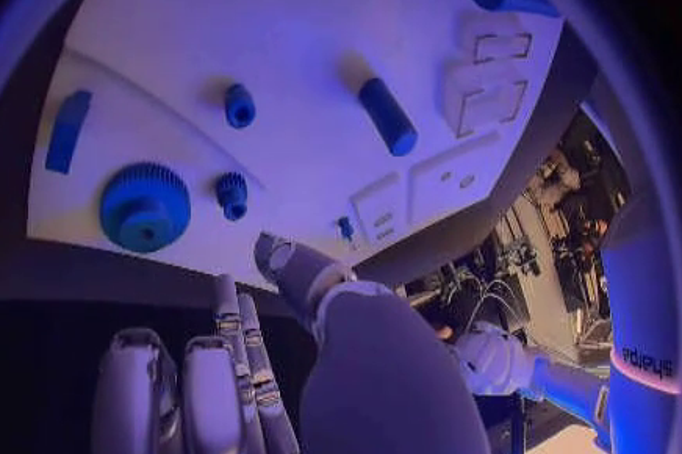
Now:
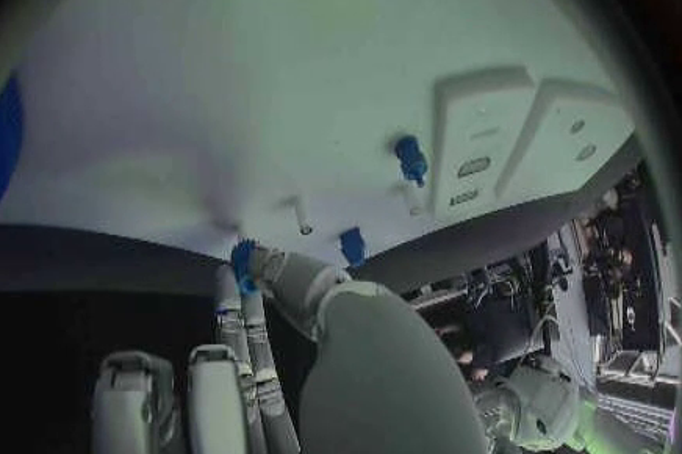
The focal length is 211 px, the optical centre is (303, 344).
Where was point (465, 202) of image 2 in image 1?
[388, 234]
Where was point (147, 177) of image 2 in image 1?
[226, 249]
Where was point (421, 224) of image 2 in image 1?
[366, 251]
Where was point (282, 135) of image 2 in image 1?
[286, 231]
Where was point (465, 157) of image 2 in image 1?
[376, 218]
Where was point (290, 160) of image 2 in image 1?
[288, 239]
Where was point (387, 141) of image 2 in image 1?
[332, 222]
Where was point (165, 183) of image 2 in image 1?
[233, 251]
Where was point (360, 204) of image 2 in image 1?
[324, 249]
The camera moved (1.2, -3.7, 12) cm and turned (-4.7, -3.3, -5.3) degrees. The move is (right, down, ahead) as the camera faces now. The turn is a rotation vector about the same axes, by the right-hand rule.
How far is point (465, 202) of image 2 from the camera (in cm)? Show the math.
In image 1: (388, 234)
Lens distortion: too large to triangulate
Depth ≈ 13.2 cm
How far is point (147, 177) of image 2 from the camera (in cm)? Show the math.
In image 1: (226, 249)
Lens distortion: too large to triangulate
Depth ≈ 6.5 cm
